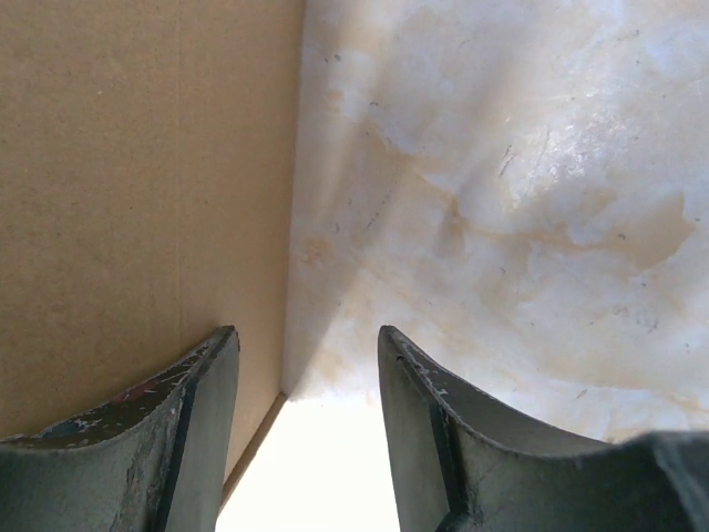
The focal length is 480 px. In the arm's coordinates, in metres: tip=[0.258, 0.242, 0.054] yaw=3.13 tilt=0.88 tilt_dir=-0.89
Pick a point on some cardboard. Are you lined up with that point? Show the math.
Cardboard: pixel (113, 105)
Where the gripper would land, going straight down: (377, 303)
Gap right in the image ≈ -0.014 m
Gap up in the image ≈ 0.065 m
Image right, in the arm's axes = (cos(yaw), sin(yaw)) = (cos(3.13), sin(3.13)) = (-1.000, 0.012)
Image up, in the arm's axes = (-sin(yaw), cos(yaw)) = (-0.012, -1.000)
Move = gap right * image right + gap up * image up = -0.014 * (-1.000, 0.012) + 0.065 * (-0.012, -1.000) = (0.013, -0.065) m
Goal = tip + move = (0.258, 0.242) + (0.013, -0.065) = (0.271, 0.177) m
Length of the move = sqrt(0.013^2 + (-0.065)^2) = 0.066 m
Lined up (within 0.02 m)? 0.066 >= 0.02, so no
